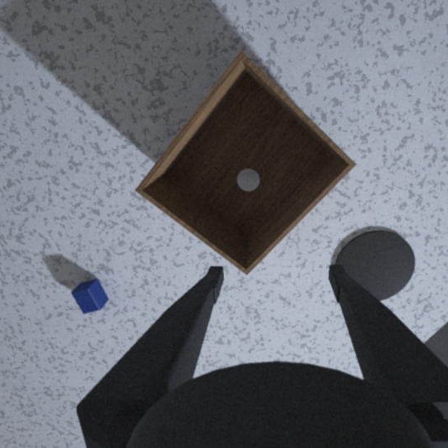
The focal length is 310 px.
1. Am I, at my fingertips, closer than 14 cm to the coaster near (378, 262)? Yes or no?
No
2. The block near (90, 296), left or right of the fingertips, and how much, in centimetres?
21.8 cm left
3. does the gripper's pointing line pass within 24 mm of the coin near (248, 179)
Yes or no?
No
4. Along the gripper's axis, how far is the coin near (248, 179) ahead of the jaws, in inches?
6.8 in
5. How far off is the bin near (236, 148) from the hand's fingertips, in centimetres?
18.7 cm
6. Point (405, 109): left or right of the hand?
Right
